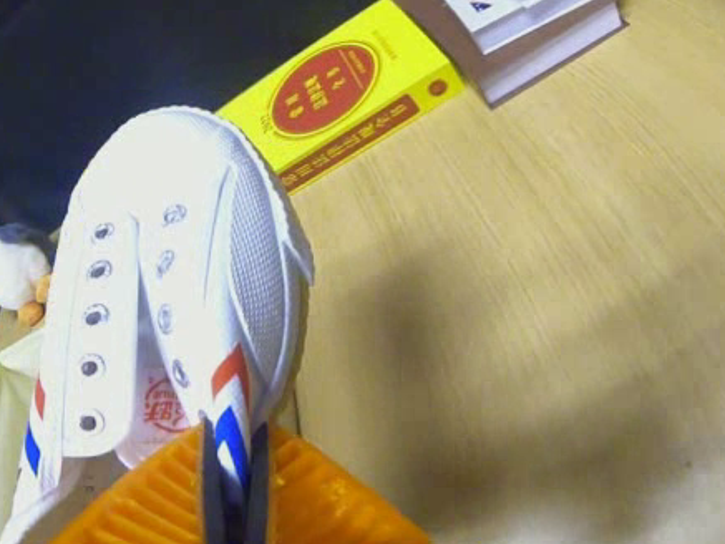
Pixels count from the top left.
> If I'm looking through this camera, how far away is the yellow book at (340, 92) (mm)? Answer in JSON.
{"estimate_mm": 508}
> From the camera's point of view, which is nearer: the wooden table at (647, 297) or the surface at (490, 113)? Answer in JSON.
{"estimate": "wooden table at (647, 297)"}
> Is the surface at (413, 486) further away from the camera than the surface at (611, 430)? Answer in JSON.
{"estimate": true}
